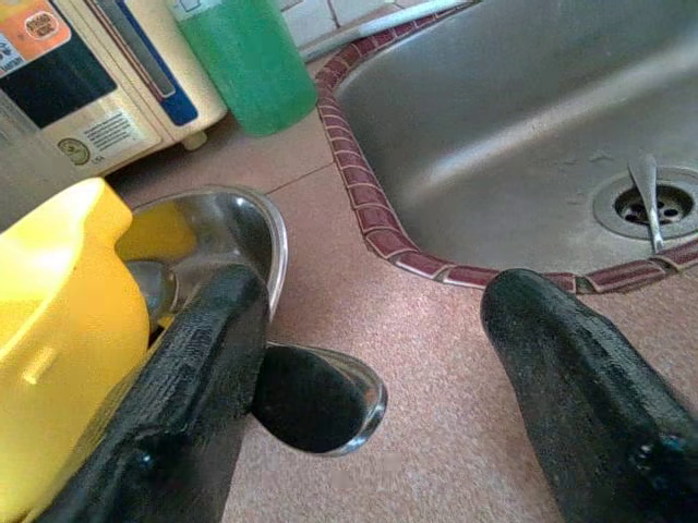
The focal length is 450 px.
camera to the surface at (438, 36) distance pls
(in cm)
Answer: 37.2 centimeters
camera to the surface at (49, 246) distance pls
(in cm)
Answer: 15.8 centimeters
camera to the surface at (661, 287) distance pls
(in cm)
Answer: 11.1 centimeters
camera to the surface at (154, 39) distance pls
(in cm)
Answer: 25.9 centimeters
camera to the surface at (480, 125) distance pls
(in cm)
Answer: 42.4 centimeters
camera to the surface at (84, 116) distance pls
(in cm)
Answer: 27.6 centimeters
